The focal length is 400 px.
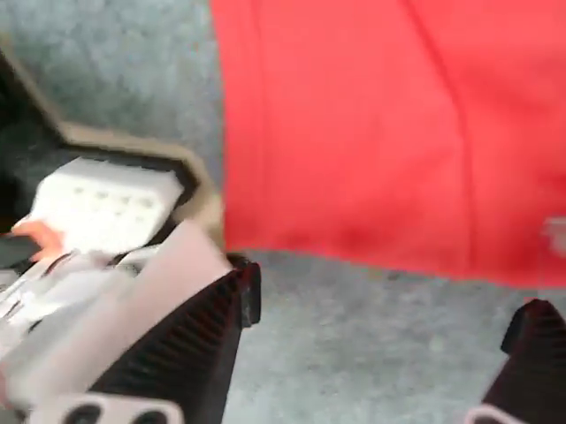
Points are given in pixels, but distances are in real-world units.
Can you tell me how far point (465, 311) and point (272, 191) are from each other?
3.96 inches

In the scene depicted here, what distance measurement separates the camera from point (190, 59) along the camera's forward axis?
14.5 centimetres

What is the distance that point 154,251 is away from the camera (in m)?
0.177

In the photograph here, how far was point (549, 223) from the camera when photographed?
5.90 inches

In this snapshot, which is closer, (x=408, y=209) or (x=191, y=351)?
(x=191, y=351)

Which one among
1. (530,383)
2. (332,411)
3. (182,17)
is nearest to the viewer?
(530,383)

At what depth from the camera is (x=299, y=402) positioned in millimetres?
236

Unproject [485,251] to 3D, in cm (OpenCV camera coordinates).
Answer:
(8.3, 1.7, 16.1)

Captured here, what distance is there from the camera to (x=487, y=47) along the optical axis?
0.125 m

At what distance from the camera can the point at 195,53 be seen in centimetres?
14.4

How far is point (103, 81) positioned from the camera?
0.159 meters

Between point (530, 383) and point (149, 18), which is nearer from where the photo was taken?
point (530, 383)

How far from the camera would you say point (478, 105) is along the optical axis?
0.134 m

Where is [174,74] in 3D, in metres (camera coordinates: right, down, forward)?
(-0.039, -0.050, 0.150)

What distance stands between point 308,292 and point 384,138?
8.3cm

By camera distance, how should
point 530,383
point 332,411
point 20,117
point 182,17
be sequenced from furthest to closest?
point 332,411
point 20,117
point 182,17
point 530,383

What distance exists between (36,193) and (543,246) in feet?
0.738

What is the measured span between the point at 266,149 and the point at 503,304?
120 mm

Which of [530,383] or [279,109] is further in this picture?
[279,109]

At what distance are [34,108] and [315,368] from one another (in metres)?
0.186

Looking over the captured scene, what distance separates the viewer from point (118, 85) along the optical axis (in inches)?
6.23

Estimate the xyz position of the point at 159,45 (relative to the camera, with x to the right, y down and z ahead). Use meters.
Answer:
(-0.043, -0.059, 0.145)

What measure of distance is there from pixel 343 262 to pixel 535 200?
0.077 m
